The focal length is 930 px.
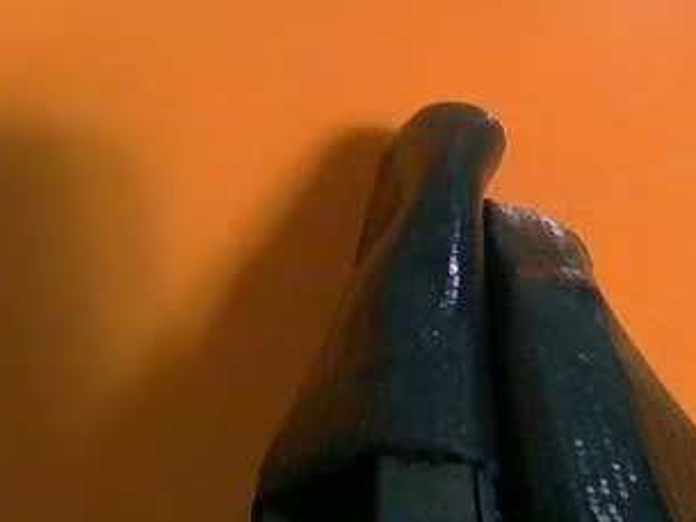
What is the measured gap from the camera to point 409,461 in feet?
0.201

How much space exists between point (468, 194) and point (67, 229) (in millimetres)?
48

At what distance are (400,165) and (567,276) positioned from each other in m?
0.024

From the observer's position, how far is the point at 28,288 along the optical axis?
4.05 inches

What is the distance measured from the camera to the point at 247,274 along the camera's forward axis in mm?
104

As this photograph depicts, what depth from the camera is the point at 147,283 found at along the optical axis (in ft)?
0.338

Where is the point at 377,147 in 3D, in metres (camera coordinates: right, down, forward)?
(0.003, -0.014, 0.110)

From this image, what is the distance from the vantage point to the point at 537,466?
0.202ft

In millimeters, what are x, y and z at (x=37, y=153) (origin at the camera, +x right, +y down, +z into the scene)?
(-37, -13, 110)

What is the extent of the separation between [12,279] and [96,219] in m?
0.011

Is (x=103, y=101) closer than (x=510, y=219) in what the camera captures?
No

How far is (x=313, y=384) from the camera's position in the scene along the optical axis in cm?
7.0

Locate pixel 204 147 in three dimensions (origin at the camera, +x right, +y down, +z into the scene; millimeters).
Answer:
(-17, -14, 111)

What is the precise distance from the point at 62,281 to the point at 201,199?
18 mm

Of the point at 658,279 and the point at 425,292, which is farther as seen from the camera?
the point at 658,279

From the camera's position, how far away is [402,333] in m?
0.068

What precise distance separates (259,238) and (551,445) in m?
0.052

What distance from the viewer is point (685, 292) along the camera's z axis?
0.105 metres

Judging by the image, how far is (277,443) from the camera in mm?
68
